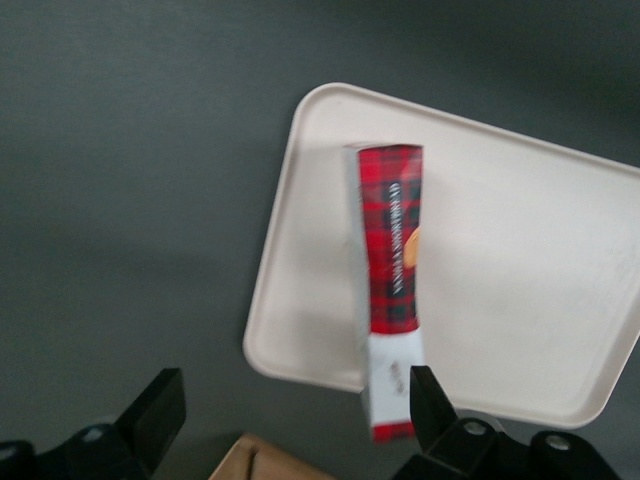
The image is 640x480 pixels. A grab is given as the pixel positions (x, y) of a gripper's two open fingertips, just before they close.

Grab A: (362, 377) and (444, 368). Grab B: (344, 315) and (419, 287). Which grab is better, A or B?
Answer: B

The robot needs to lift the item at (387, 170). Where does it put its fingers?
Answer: [[345, 293], [421, 287]]

